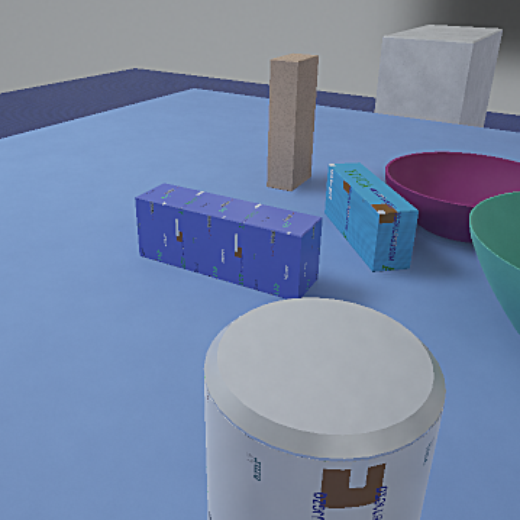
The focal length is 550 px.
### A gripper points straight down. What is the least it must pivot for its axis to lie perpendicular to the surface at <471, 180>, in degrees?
52 degrees

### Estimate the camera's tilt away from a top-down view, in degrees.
62 degrees

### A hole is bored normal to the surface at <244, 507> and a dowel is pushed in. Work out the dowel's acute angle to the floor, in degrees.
0 degrees

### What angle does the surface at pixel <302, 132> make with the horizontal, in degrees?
90 degrees

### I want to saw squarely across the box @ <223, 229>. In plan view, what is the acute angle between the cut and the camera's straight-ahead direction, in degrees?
28 degrees

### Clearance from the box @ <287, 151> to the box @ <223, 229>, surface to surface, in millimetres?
163mm

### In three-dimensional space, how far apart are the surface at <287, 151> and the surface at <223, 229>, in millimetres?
207mm

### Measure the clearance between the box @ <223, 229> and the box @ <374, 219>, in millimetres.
47mm

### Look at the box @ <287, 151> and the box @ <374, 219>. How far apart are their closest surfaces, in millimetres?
66mm

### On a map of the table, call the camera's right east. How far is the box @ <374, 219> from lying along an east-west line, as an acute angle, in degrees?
78 degrees

